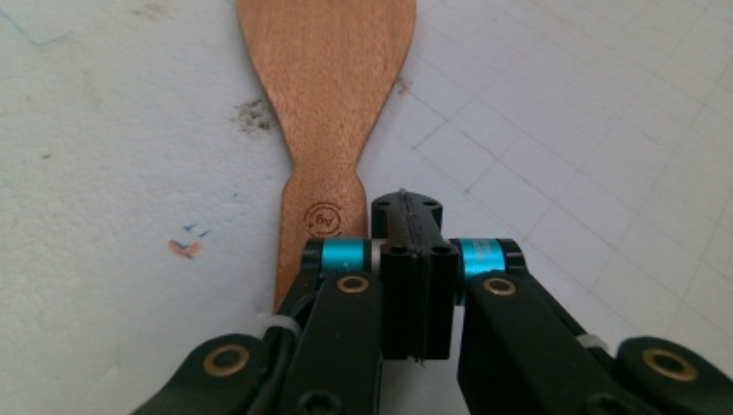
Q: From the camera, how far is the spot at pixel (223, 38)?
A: It's 14.8 centimeters away.
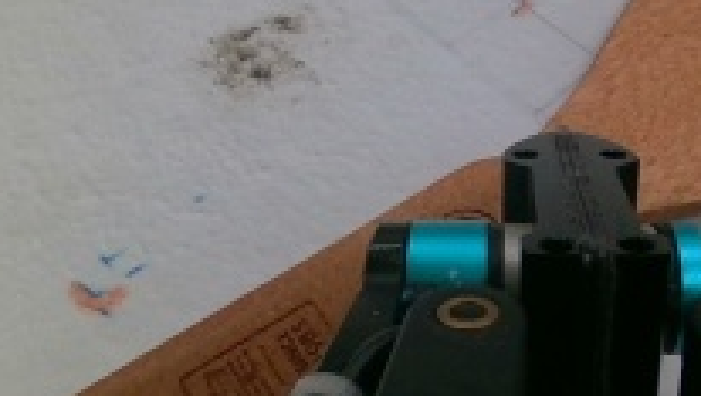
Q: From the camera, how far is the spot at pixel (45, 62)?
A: It's 14.5 centimeters away.
